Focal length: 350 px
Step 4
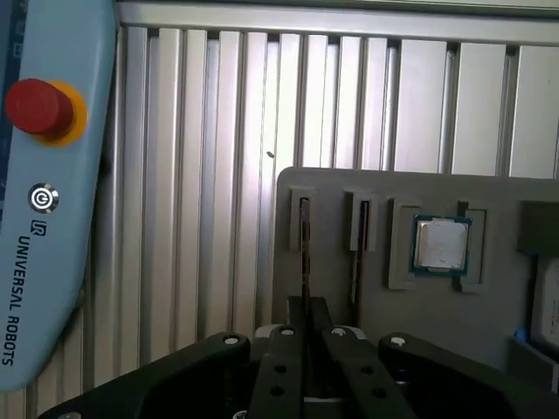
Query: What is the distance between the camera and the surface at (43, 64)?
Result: approximately 19.5 cm
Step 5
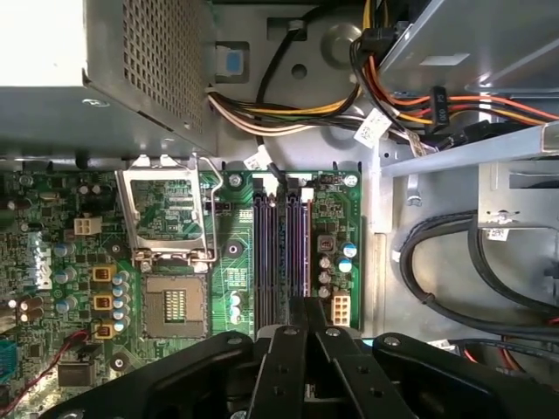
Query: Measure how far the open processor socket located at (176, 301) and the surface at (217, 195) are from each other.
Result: approximately 7.4 cm
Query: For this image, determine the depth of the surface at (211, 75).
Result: approximately 20.7 cm
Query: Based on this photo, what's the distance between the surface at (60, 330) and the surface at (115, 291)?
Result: approximately 5.1 cm
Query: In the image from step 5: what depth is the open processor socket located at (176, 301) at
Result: approximately 22.1 cm
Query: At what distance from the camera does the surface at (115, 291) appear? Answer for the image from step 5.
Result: approximately 21.2 cm
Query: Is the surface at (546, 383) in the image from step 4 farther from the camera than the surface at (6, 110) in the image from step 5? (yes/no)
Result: yes
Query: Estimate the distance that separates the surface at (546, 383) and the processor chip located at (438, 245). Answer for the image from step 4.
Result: approximately 9.8 cm
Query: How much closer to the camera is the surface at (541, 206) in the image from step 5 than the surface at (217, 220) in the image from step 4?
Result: 5.9 cm
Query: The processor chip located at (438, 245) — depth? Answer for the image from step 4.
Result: approximately 21.6 cm
